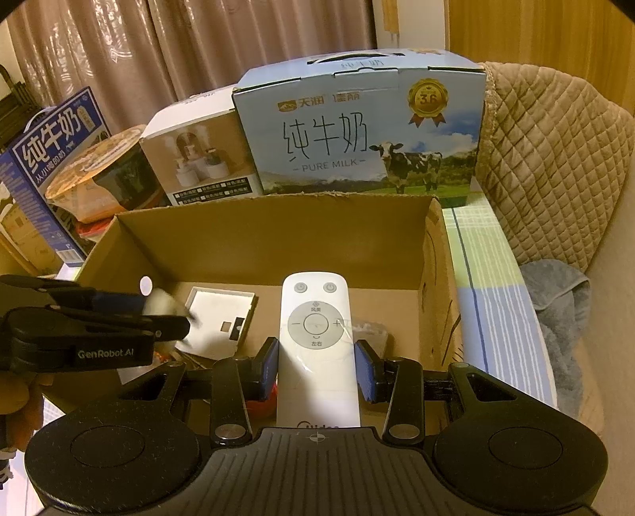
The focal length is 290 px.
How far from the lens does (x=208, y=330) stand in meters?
0.315

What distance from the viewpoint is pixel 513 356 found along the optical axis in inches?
9.50

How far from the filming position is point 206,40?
86.6 cm

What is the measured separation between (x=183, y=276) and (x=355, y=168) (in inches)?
9.92

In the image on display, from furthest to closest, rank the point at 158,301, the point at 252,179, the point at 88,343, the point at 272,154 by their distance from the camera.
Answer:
the point at 252,179, the point at 272,154, the point at 158,301, the point at 88,343

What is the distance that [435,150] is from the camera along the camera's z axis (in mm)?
304

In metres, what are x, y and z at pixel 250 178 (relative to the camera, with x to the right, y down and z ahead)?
(-0.079, -0.117, 0.338)

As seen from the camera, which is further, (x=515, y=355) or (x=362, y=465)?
(x=515, y=355)

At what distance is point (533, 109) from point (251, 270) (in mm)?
483

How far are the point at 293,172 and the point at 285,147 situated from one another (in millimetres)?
34

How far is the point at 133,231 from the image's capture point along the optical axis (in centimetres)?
29.3

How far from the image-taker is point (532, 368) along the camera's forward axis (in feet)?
0.749

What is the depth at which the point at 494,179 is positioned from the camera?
409 millimetres

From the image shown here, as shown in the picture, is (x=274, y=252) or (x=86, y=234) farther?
(x=86, y=234)

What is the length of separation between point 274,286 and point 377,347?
14.8cm

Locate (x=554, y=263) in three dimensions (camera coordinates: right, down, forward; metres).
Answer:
(0.509, -0.025, 0.485)

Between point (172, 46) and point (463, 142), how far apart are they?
3.934 ft

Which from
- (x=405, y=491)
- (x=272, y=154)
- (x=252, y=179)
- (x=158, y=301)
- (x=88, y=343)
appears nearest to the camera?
(x=405, y=491)

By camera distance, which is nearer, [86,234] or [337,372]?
[337,372]

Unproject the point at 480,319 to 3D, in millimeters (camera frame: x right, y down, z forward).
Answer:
(171, 46, 273)

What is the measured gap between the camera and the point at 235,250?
295 mm

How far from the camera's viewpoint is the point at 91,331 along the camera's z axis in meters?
0.118

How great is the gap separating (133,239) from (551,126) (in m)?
0.626
